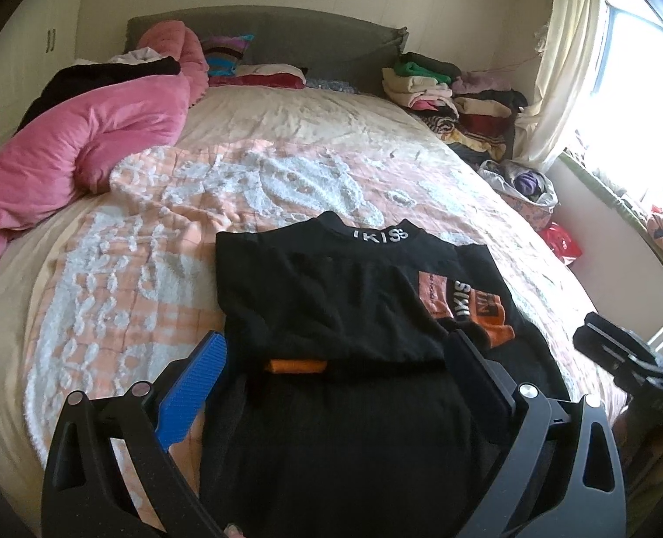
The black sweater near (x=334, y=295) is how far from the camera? roughly 27.2 centimetres
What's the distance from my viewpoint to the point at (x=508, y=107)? roughly 139.2 centimetres
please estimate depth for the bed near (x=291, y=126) roughly 73.5 centimetres
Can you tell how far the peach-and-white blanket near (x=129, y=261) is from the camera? roughly 26.0 centimetres
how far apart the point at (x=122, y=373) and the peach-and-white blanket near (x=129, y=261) roughly 14.5 centimetres
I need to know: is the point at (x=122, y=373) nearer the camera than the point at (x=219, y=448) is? nope
